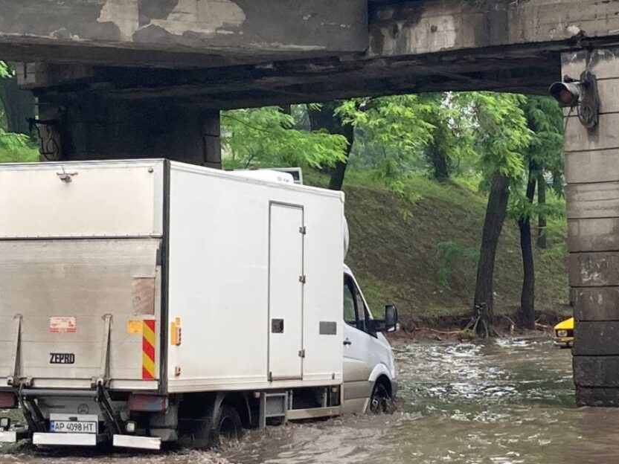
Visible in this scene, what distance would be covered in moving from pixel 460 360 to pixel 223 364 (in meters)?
17.0

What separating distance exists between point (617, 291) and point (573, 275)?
63 centimetres

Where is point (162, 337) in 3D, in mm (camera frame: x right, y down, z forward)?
(-1390, 1003, 12241)

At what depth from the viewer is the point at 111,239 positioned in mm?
12563

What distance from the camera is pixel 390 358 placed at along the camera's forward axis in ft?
57.1

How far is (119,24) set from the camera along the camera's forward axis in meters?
17.3

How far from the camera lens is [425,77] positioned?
2182 cm

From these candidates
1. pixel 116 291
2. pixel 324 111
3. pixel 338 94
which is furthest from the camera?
pixel 324 111

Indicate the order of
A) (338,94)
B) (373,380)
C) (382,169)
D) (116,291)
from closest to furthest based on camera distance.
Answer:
1. (116,291)
2. (373,380)
3. (338,94)
4. (382,169)

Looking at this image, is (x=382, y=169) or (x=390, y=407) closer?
(x=390, y=407)

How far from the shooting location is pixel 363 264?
4193 centimetres

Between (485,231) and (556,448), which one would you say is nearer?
(556,448)

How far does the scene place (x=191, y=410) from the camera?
1310cm

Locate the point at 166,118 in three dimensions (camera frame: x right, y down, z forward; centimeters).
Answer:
(-268, -213, 2425)

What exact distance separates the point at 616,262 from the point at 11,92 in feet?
96.5

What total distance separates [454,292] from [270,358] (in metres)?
29.6

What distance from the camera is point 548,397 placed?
20.3m

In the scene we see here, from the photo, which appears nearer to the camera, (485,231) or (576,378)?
(576,378)

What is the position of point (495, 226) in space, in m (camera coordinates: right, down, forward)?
(5.39, -0.16, 37.57)

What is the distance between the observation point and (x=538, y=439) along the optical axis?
14432 mm

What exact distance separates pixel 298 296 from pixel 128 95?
9.43 meters

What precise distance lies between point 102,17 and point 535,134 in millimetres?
20557

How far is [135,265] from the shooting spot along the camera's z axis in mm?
12410
